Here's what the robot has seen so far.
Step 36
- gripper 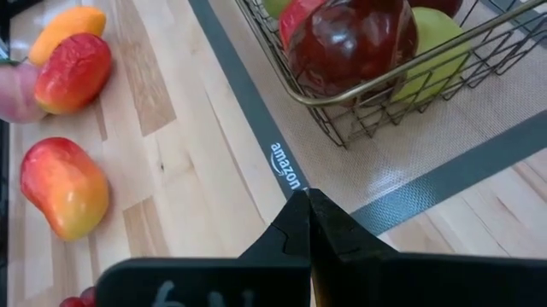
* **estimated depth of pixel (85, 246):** 28.1 centimeters.
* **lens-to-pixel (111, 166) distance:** 31.4 centimeters.
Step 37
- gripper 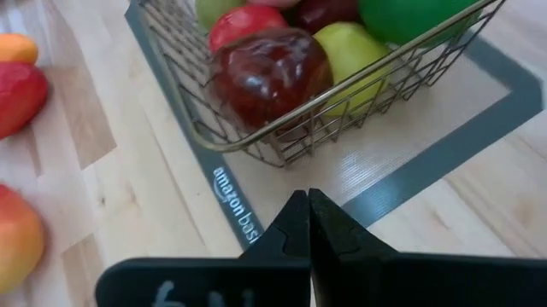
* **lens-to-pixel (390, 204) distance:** 22.5 centimeters.
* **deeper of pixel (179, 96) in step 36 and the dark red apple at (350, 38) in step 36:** Pixel (179, 96) in step 36.
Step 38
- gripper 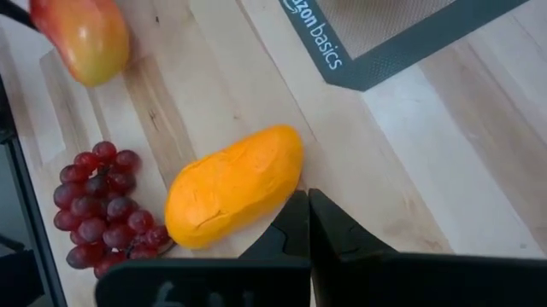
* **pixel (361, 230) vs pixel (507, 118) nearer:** Pixel (361, 230).
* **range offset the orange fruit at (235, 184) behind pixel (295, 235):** 10.4 centimeters.
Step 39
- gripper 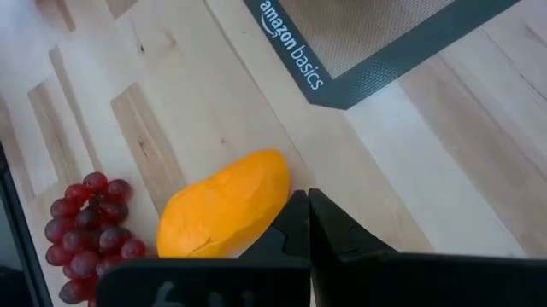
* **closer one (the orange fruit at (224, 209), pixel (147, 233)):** The orange fruit at (224, 209).
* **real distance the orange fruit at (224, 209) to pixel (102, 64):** 21.4 centimeters.
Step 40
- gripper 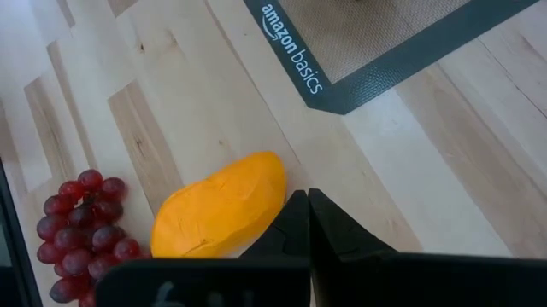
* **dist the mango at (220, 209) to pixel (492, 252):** 17.5 centimeters.
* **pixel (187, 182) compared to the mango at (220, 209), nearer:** The mango at (220, 209).
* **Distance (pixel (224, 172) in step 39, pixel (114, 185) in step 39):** 11.6 centimeters.
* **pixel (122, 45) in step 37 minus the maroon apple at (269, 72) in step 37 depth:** 20.5 centimeters.
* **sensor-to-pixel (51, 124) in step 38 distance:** 28.0 centimeters.
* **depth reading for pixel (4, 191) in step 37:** 26.8 centimeters.
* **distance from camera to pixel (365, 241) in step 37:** 6.6 centimeters.
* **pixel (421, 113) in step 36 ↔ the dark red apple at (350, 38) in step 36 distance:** 13.1 centimeters.
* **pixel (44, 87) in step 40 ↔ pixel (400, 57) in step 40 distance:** 34.5 centimeters.
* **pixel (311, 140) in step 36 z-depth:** 26.8 centimeters.
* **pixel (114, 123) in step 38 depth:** 25.9 centimeters.
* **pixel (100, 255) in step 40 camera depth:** 20.5 centimeters.
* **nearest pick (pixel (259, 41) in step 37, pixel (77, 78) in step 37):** Pixel (259, 41) in step 37.
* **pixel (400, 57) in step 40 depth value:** 20.4 centimeters.
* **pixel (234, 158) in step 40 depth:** 22.5 centimeters.
